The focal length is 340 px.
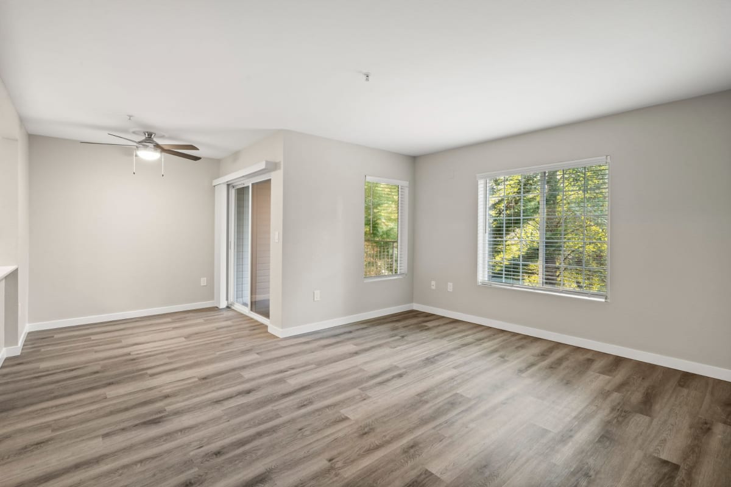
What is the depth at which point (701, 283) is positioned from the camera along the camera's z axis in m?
3.07

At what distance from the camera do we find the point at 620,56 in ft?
7.91

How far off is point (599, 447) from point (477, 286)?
2.78 m

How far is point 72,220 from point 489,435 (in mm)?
5429

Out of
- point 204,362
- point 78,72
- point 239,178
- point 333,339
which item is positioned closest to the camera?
point 78,72

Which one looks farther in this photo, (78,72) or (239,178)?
(239,178)

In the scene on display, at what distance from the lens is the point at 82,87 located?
2912mm

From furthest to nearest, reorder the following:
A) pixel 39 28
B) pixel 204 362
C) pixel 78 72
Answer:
pixel 204 362 → pixel 78 72 → pixel 39 28

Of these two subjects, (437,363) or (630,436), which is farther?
(437,363)

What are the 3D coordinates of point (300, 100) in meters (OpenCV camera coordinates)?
(-0.62, -1.35, 3.21)

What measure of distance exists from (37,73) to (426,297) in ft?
16.5

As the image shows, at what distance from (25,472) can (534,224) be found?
4.76 metres

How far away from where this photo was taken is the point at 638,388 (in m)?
2.83

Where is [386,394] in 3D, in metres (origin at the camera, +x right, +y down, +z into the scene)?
(0.17, 1.20, 2.72)

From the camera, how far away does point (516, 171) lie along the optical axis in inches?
169

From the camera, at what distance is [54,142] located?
439 cm

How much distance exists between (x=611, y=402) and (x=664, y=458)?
0.65m

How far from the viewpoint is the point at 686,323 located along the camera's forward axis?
124 inches

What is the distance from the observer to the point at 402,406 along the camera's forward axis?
2.53m

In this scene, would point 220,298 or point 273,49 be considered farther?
point 220,298

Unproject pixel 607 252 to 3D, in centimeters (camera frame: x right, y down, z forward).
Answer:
(254, 9, 359)

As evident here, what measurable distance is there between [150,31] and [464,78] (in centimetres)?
223

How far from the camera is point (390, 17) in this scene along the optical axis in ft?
6.57
